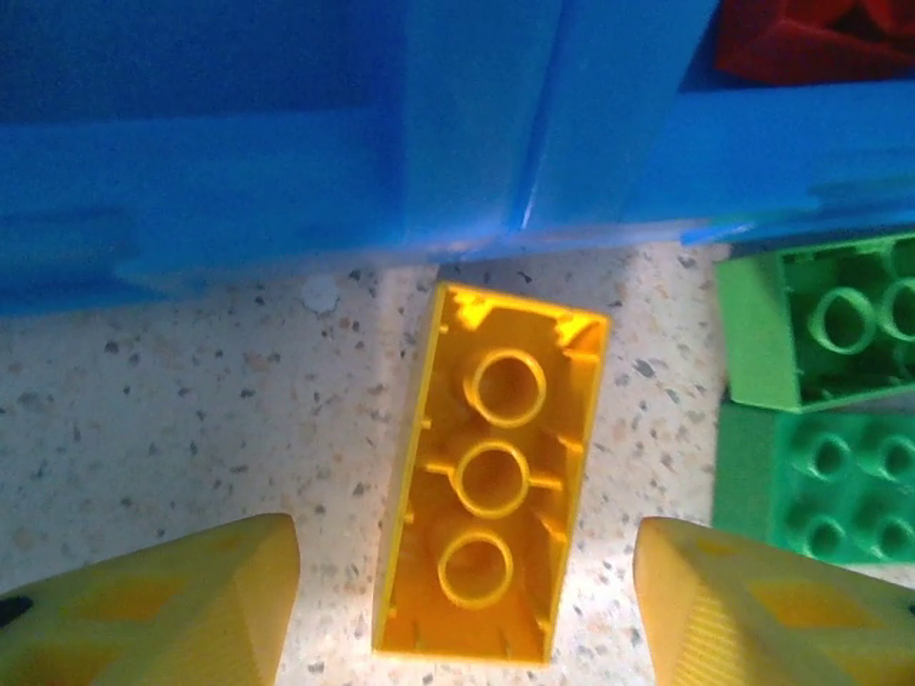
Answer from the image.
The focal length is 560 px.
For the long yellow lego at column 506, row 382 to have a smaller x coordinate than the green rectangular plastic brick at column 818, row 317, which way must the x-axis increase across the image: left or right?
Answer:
Right
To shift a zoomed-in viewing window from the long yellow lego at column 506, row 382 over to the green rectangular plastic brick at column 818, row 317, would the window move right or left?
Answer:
Right
